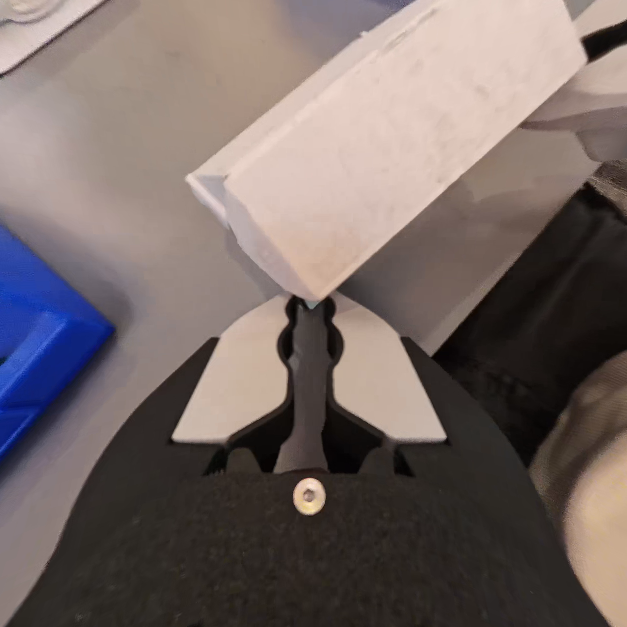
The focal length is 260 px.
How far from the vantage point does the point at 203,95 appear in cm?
26.3

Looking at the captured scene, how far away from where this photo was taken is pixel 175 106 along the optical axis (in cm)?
26.4

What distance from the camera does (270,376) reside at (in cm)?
7.9

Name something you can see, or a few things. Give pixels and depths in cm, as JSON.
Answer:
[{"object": "grey table", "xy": [112, 142], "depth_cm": 26.3}, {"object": "white mailer box", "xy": [373, 146], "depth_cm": 9.3}]

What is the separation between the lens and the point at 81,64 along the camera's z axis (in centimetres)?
30.8

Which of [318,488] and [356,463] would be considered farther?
[356,463]

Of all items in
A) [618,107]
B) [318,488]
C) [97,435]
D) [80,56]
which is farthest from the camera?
[80,56]

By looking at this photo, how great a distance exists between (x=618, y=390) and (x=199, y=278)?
0.305 m

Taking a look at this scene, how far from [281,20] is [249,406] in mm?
392

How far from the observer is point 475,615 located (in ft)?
0.121

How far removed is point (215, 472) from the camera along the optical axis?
6.3cm

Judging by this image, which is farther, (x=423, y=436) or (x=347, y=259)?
(x=347, y=259)

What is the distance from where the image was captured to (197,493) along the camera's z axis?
49 millimetres

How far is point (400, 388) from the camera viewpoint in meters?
0.075

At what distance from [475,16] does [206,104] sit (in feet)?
0.827

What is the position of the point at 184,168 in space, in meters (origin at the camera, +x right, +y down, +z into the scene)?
(-0.117, -0.132, 0.240)

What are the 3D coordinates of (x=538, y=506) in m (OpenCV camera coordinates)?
(0.044, 0.037, 0.051)

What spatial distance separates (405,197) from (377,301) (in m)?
0.089
